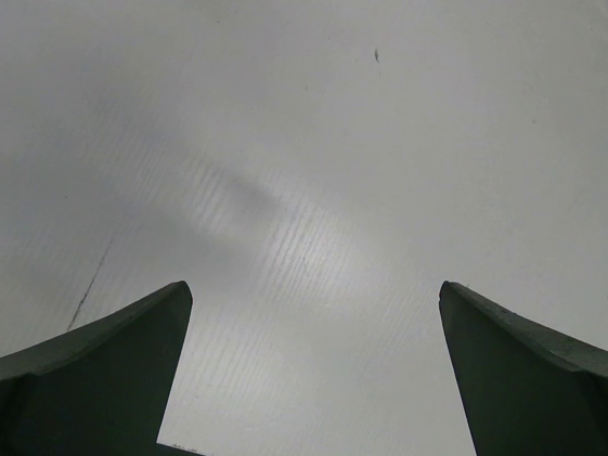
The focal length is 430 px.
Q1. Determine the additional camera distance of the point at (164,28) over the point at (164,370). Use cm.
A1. 10.5 cm.

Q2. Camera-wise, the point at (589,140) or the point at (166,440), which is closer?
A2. The point at (166,440).

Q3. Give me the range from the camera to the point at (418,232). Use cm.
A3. 29.1 cm.

